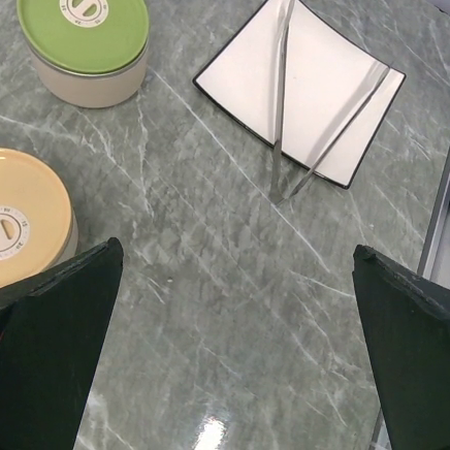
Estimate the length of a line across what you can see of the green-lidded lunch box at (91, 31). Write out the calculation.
True size ≈ 10.9 cm
Opposite edges: (23, 31), (148, 31)
Size in the image = 148 - 23 = 125 px
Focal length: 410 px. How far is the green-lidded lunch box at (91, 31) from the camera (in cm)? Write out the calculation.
Depth = focal length · true size / size in the image = 410 · 10.9 / 125 = 35.8 cm
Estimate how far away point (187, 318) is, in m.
0.390
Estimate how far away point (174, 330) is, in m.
0.383
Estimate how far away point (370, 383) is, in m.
0.422
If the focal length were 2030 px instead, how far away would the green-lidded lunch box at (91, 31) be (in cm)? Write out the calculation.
Depth = focal length · true size / size in the image = 2030 · 10.9 / 125 = 177.0 cm
